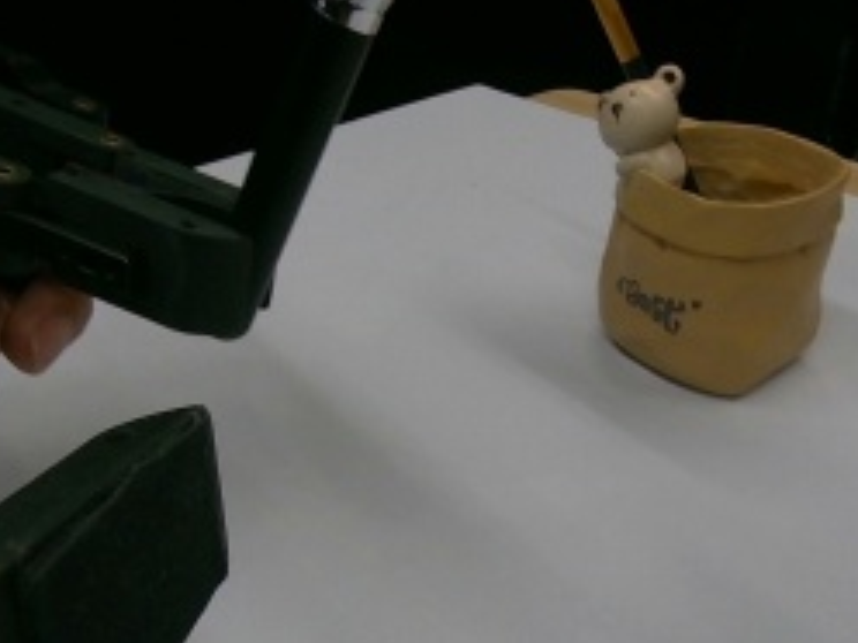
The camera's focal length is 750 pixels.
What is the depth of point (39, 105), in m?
0.175
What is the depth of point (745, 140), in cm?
28.4
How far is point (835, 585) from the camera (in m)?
0.210
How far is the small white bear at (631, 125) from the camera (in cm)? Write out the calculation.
True size ≈ 2.6 cm
Opposite edges: (600, 127), (679, 124)
Apparent size = √((679 − 600)² + (127 − 124)²) = 79 px
Depth = focal length × true size / apparent size = 750 × 2.6 / 79 = 24.7 cm
